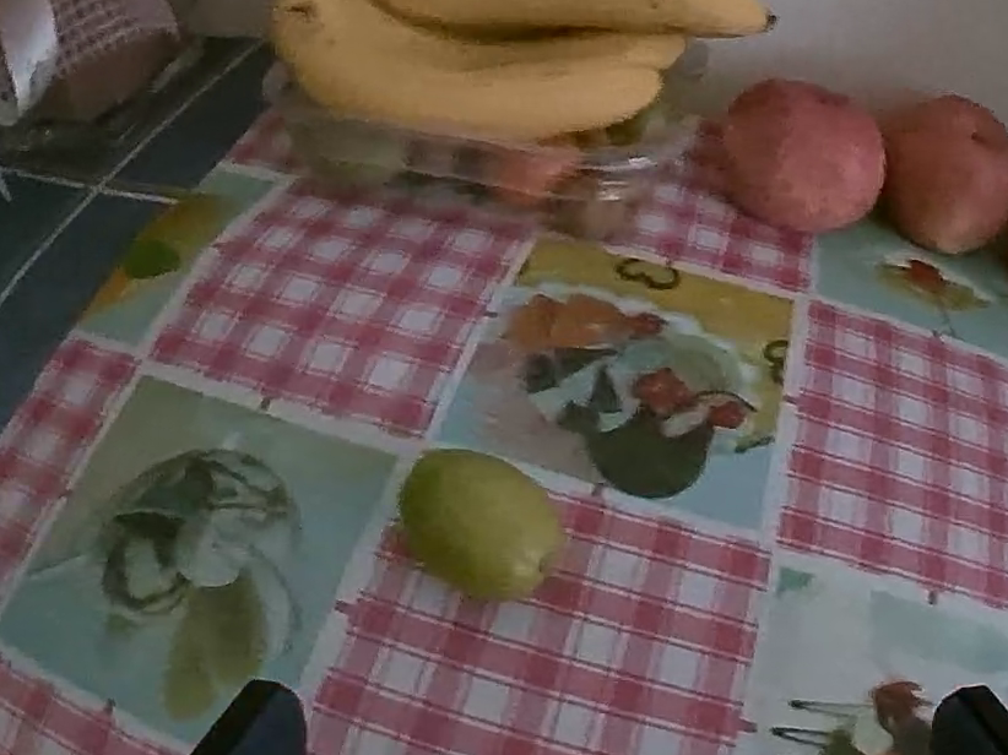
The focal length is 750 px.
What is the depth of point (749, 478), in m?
0.26
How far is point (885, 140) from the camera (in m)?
0.33
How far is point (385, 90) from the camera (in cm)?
25.8
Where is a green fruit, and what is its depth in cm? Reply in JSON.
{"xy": [480, 523], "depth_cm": 20.1}
